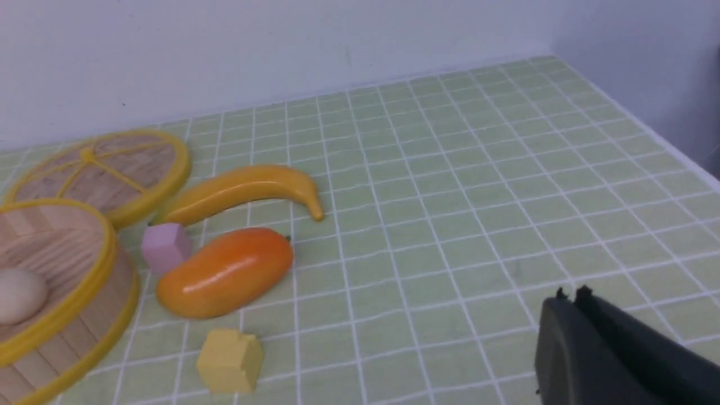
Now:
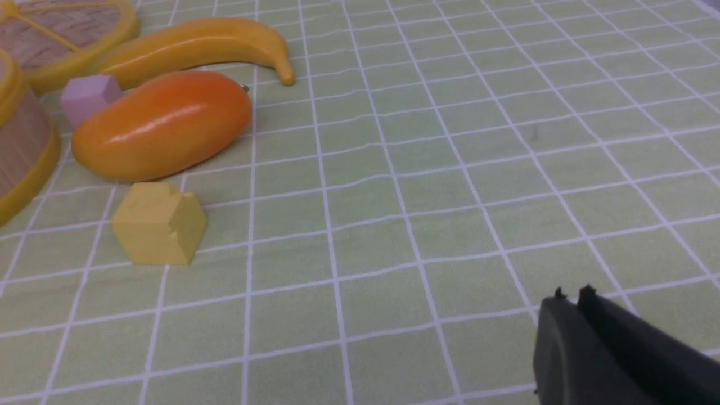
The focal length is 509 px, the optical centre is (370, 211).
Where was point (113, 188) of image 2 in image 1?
[187, 322]
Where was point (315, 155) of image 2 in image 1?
[343, 289]
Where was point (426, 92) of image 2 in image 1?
[430, 227]
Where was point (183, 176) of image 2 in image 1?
[241, 311]
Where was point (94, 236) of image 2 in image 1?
[176, 367]
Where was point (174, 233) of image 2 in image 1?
[243, 371]
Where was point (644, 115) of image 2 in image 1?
[605, 251]
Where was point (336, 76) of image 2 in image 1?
[357, 211]
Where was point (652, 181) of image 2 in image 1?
hidden
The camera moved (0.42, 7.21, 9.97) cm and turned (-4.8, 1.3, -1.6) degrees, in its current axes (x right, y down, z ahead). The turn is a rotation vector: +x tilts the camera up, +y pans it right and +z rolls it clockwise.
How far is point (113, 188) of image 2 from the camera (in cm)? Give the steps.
Match in image 1: (187, 322)
Lens distortion: small
Without the rotation = (187, 322) rotated by (4.8, -1.3, 1.6) degrees = (174, 274)
Disparity in y = 274 - 188 = 86 px
Pixels from centre = 274 - 211 = 63 px
Depth = (focal length * move down - pixels from centre * move ahead) / disparity = (509 * 7.21 - 63 * 9.97) / 86 = (3669.89 - 628.11) / 86 = 3041.78 / 86 = 35.4 cm
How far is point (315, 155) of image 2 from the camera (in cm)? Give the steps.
Match in image 1: (343, 289)
Lens distortion: small
Without the rotation = (343, 289) rotated by (4.8, -1.3, 1.6) degrees = (330, 245)
Disparity in y = 245 - 155 = 90 px
Pixels from centre = 245 - 211 = 34 px
Depth = (focal length * move down - pixels from centre * move ahead) / disparity = (509 * 7.21 - 34 * 9.97) / 90 = (3669.89 - 338.98) / 90 = 3330.91 / 90 = 37.0 cm
